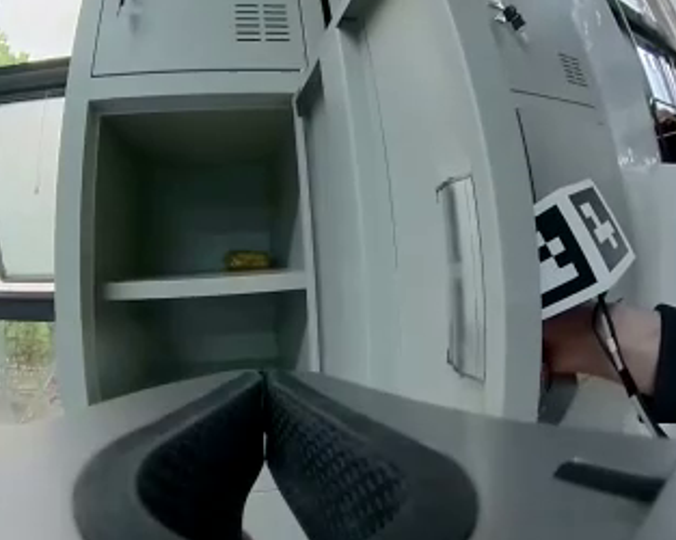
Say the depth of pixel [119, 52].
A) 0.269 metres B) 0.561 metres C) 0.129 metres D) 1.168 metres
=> A)
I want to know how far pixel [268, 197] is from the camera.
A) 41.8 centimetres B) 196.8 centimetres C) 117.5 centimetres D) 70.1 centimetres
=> D)
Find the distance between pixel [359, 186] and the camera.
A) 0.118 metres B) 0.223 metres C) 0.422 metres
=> B)
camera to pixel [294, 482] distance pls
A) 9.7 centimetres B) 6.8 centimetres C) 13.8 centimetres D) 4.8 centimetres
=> A)
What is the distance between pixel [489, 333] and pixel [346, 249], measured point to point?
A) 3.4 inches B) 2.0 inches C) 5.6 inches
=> C)
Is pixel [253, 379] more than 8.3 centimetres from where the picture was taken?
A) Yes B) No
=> A)
